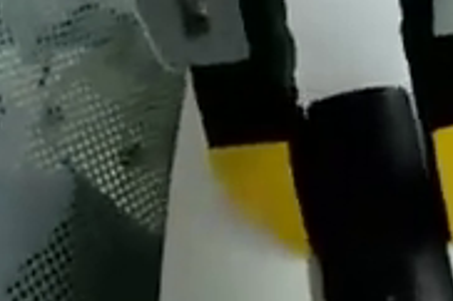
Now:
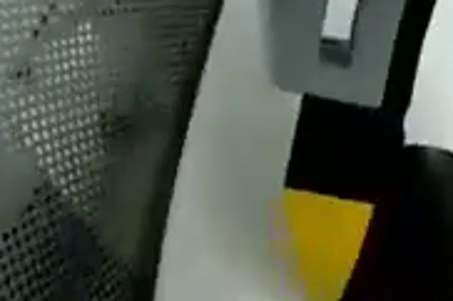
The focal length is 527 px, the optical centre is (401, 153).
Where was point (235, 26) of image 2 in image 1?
hidden
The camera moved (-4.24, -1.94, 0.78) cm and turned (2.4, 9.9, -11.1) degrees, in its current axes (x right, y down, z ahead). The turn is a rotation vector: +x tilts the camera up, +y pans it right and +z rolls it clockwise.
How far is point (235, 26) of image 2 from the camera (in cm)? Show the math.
In image 1: hidden, so can't triangulate
Depth ≈ 20.5 cm
